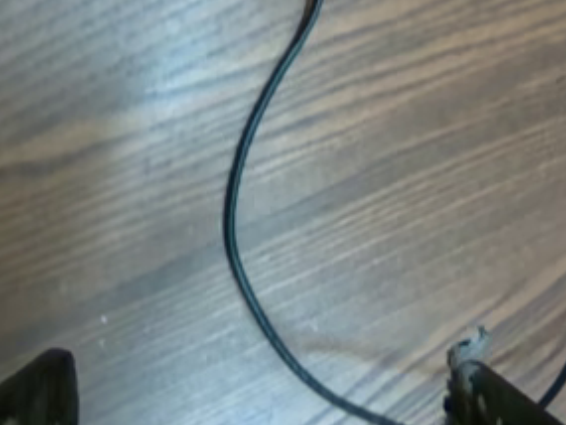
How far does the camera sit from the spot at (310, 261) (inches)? 12.1 inches
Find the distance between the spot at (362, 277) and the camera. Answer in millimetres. 316 millimetres
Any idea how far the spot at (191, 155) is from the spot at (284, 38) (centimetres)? 6.7 centimetres
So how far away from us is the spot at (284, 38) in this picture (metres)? 0.285 metres
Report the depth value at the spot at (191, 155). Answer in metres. 0.283 metres
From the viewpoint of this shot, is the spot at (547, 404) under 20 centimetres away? no
